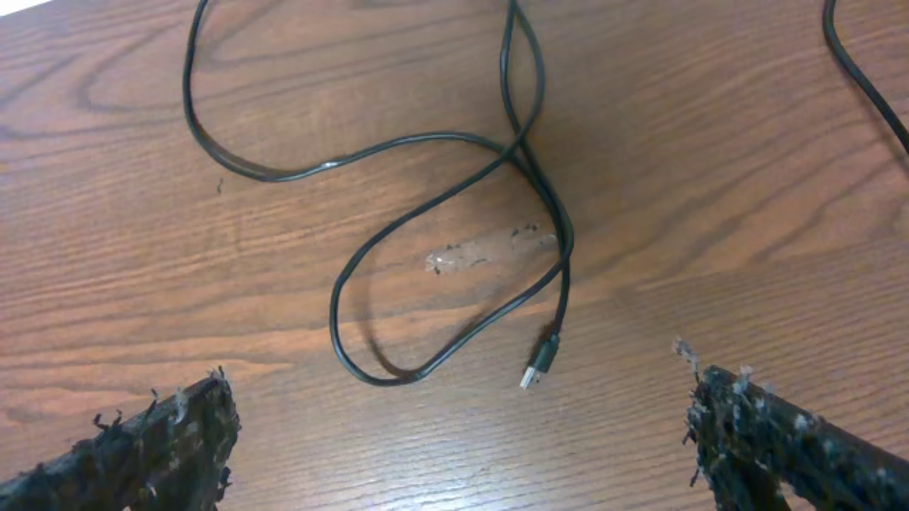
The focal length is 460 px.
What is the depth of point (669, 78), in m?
0.296
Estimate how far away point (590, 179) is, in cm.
28.9
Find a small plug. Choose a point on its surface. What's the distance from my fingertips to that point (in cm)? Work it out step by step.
Where the fingertips would meet: at (449, 422), depth ≈ 9.5 cm
Small plug: at (547, 348), depth ≈ 26.4 cm
Forward = object depth − fingertip depth = 26.4 − 9.5 = 16.9 cm
Right of the fingertips ≈ 5.6 cm
Down from the fingertips ≈ 2.0 cm
Total distance = √(forward² + right² + down²) = √(16.9² + 5.6² + 2.0²) = 17.9 cm
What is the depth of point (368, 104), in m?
0.325
